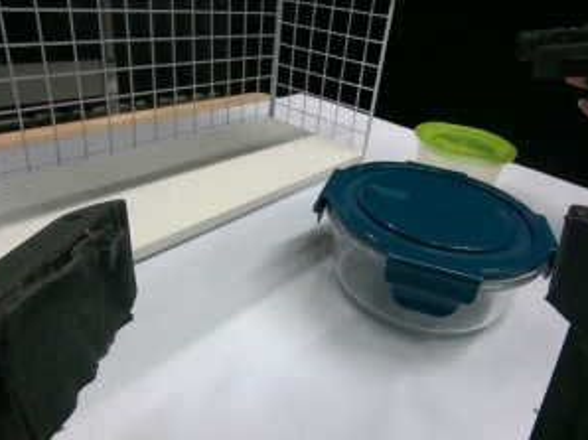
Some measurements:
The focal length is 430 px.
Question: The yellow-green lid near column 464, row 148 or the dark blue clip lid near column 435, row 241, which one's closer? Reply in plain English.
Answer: The dark blue clip lid, by the look of it.

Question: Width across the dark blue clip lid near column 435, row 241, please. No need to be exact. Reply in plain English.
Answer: Roughly 13cm.

